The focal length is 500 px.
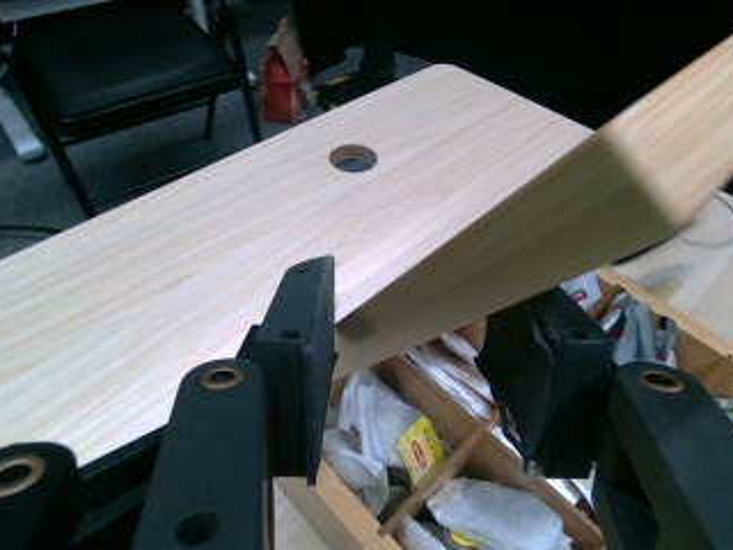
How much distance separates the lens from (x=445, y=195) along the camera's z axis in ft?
1.57

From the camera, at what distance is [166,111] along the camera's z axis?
3.478 feet

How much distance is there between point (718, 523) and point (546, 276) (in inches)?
1.19

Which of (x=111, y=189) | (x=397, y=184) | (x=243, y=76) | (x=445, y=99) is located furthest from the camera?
(x=111, y=189)

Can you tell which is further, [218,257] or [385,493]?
[218,257]

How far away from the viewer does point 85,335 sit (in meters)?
0.36

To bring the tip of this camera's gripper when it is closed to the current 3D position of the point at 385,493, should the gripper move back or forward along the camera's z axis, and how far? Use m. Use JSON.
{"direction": "forward", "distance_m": 0.124}

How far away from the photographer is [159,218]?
0.44 meters

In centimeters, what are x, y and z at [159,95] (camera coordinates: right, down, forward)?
(-42.8, -37.1, 102.6)

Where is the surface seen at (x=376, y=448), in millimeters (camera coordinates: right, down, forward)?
(5, 81, 233)

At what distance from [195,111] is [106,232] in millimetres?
1426

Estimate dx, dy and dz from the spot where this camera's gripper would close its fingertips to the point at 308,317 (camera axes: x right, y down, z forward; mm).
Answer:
(-20, -1, -32)

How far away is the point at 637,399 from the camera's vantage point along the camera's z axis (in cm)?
6.5

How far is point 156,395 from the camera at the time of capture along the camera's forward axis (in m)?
0.33

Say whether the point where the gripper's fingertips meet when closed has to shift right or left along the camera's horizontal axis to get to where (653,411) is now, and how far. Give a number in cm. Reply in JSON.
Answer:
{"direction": "right", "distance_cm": 2.6}

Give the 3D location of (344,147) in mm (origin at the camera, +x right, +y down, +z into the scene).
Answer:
(-23, -135, 529)

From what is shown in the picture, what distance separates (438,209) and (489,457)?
26.7 cm

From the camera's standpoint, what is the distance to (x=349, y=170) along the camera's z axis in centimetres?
50.8

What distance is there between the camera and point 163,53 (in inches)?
42.73

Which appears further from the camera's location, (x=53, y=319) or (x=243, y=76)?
(x=243, y=76)

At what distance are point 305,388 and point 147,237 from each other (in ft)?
1.30

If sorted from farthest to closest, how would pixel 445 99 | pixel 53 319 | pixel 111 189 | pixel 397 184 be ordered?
pixel 111 189 → pixel 445 99 → pixel 397 184 → pixel 53 319

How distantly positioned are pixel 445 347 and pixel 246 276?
18.2 centimetres

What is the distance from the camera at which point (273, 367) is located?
7.5 cm

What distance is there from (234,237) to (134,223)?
92 millimetres

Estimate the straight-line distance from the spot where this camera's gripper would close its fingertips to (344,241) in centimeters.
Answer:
32.2

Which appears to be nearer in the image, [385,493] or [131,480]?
[131,480]
